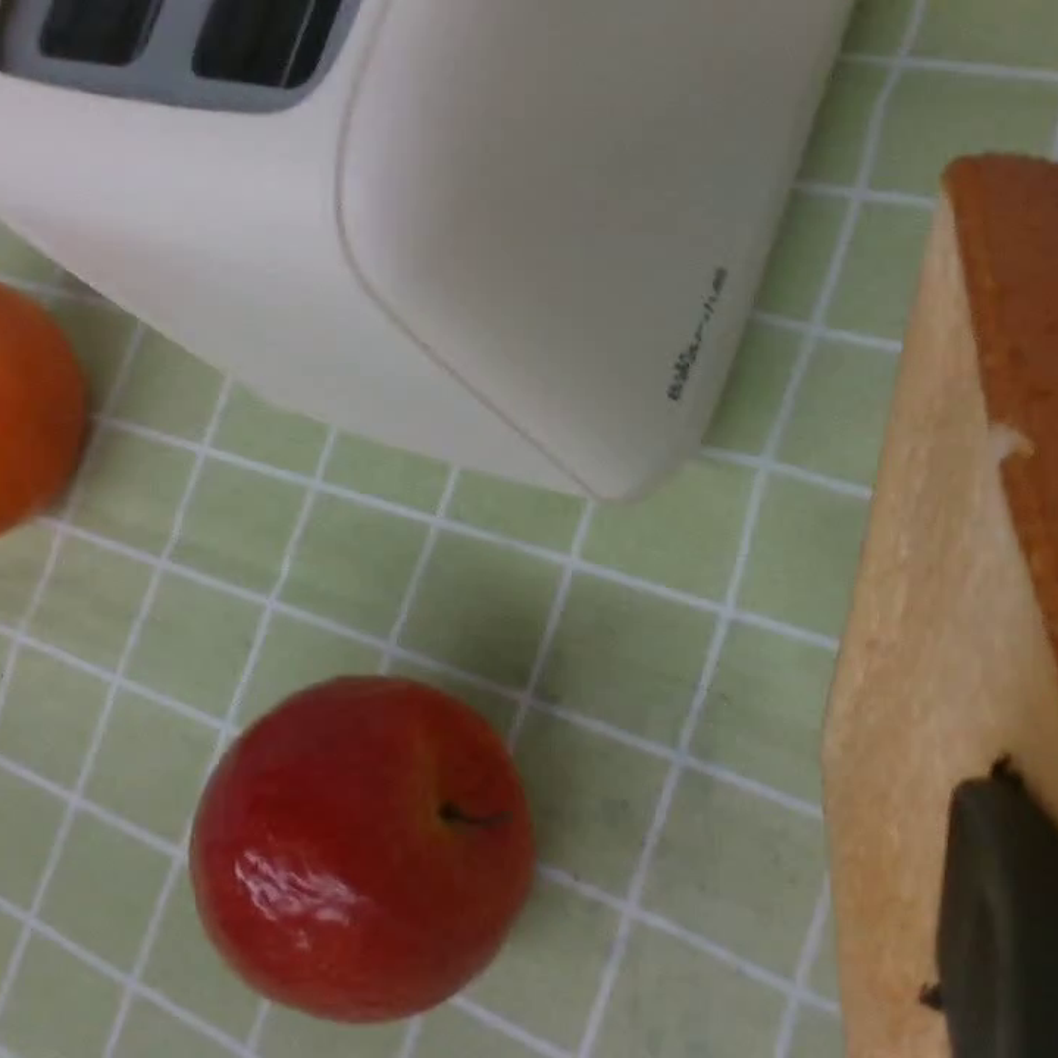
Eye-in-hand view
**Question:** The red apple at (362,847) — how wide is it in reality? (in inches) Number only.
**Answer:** 3.2

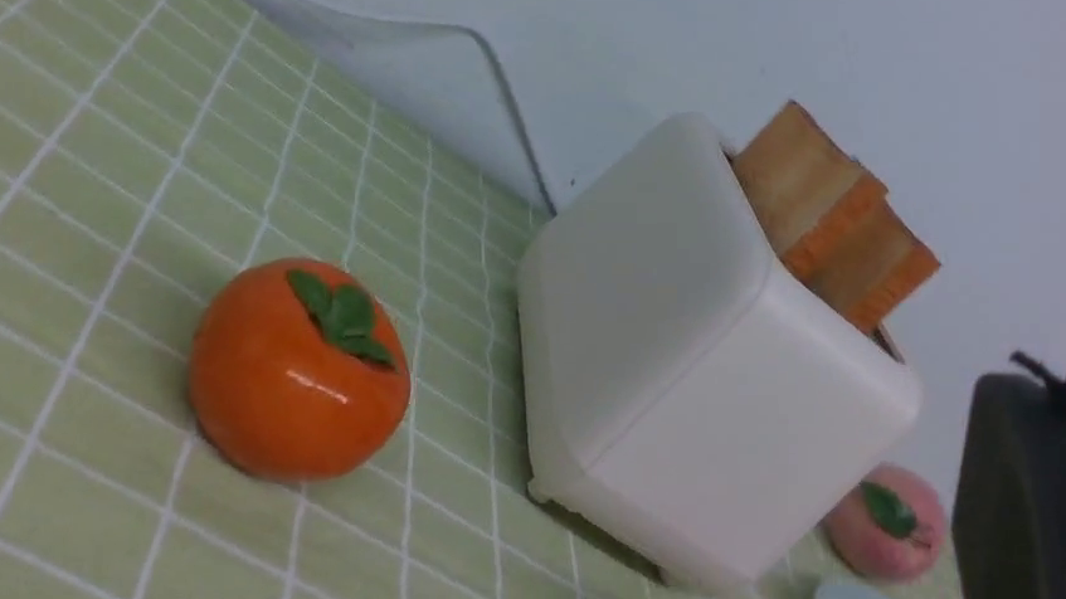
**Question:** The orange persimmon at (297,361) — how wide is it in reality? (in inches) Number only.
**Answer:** 3.1

